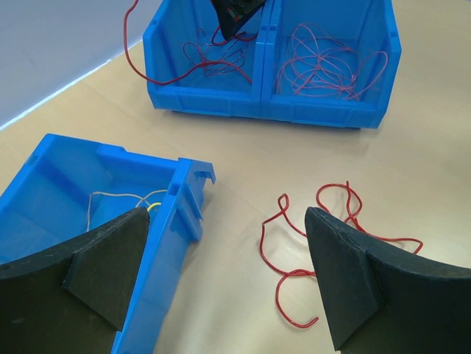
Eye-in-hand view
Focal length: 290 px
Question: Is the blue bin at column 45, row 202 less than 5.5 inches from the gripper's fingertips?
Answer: no

